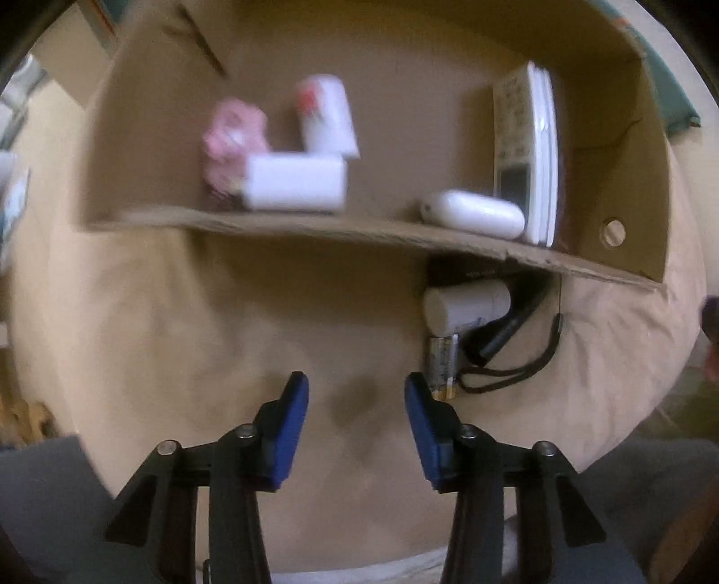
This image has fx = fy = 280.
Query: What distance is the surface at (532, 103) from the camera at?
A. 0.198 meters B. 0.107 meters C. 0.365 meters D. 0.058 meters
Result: B
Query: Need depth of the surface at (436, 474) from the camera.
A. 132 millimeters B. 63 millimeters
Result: B
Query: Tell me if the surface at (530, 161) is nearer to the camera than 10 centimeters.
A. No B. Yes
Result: A
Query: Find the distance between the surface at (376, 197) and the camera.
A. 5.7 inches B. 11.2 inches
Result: A
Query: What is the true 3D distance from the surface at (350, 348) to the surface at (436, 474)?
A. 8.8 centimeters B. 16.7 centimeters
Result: A
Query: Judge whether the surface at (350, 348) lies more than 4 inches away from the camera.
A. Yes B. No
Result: A
